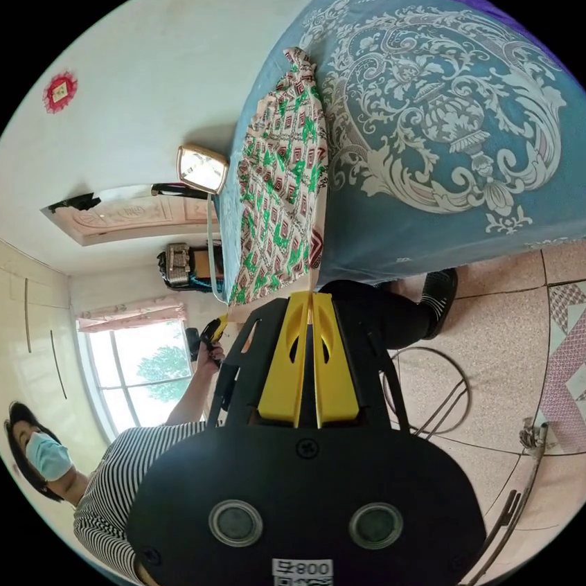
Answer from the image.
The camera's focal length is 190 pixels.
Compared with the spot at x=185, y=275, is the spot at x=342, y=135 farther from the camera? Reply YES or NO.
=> NO
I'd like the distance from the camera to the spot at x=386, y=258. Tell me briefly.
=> The depth is 0.26 meters.
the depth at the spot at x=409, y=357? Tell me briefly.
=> About 0.71 meters from the camera.
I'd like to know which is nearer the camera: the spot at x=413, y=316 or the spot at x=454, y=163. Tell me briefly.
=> The spot at x=454, y=163.
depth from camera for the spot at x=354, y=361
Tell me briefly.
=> Roughly 0.07 meters from the viewpoint.
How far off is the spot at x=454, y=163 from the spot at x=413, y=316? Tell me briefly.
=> Approximately 0.37 meters.
